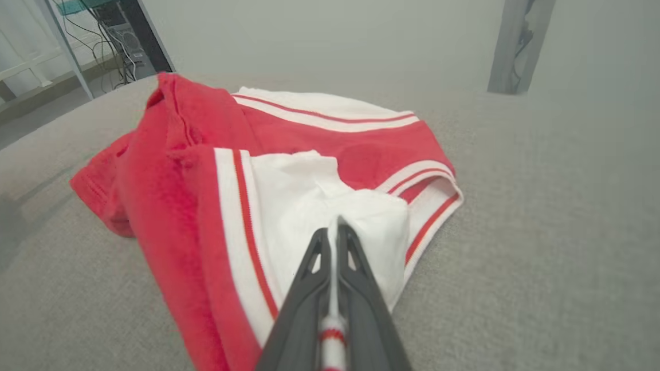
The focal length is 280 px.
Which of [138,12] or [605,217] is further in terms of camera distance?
[138,12]

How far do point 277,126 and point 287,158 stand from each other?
5.2cm

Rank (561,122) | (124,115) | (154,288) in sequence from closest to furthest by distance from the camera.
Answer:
1. (154,288)
2. (561,122)
3. (124,115)

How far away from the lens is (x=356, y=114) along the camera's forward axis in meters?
0.222

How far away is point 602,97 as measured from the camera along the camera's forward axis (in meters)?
0.469

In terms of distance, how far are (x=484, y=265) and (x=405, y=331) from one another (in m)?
0.053

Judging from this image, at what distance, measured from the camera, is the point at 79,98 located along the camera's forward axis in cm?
199.2

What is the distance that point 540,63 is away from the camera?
494 millimetres

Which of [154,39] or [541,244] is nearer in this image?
[541,244]

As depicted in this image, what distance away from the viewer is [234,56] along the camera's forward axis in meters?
0.824

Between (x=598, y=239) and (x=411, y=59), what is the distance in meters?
0.538

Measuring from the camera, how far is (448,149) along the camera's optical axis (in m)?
0.216

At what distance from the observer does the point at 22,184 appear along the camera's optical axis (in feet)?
0.958

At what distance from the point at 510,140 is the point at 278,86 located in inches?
11.21

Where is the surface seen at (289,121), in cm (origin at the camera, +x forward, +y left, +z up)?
(20.5, 2.9, 4.6)

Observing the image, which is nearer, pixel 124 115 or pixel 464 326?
pixel 464 326

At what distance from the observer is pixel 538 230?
0.481 feet

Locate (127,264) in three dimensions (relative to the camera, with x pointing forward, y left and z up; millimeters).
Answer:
(178, 132, -51)

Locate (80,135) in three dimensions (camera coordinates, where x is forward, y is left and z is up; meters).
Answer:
(0.360, 0.320, 0.064)

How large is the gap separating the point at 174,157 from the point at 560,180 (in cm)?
22.5

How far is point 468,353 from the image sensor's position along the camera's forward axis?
0.107 m

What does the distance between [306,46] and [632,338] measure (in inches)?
28.76

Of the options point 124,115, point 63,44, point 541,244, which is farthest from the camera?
point 63,44
